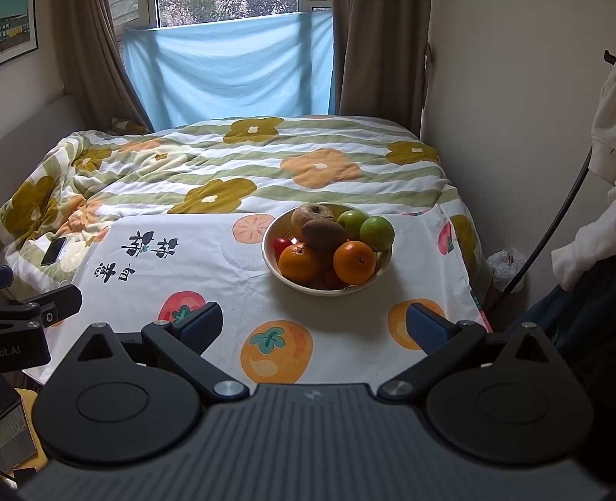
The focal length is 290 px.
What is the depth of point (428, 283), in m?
0.424
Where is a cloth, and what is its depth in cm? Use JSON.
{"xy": [379, 39], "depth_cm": 120.4}
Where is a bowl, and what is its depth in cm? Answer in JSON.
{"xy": [279, 228], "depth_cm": 48.4}
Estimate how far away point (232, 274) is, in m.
0.442
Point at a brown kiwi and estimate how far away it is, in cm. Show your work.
Position in the image: (322, 234)
Edges: (302, 234), (345, 234)
Size in the image = 345 - 302 = 43 px
True size ~ 6.2 cm
Distance = focal length * true size / size in the image = 290 * 6.2 / 43 = 41.8 cm
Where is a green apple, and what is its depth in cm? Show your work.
Position in the image: (377, 232)
Edges: (364, 222), (392, 244)
Size in the image = sqrt((392 - 364)**2 + (244 - 222)**2) = 36 px
True size ~ 5.4 cm
Distance = focal length * true size / size in the image = 290 * 5.4 / 36 = 43.5 cm
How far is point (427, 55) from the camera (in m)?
1.192
